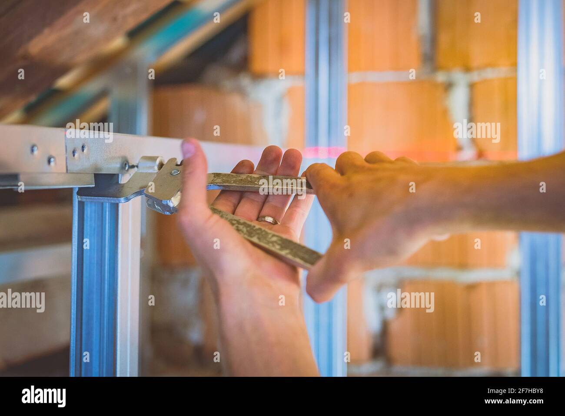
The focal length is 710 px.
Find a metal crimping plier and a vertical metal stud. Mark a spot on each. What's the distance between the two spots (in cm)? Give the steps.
Metal crimping plier: pixel (170, 199), depth ~ 61.4 cm
Vertical metal stud: pixel (111, 257), depth ~ 67.4 cm
Difference in the image plane ~ 8.6 cm
Depth difference = 67.4 - 61.4 = 6.0 cm
Total distance = sqrt(difference in the image plane**2 + depth difference**2) = sqrt(8.6**2 + 6.0**2) = 10.5 cm
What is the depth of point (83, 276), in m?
0.675
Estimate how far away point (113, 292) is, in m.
0.674
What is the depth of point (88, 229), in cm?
67.2
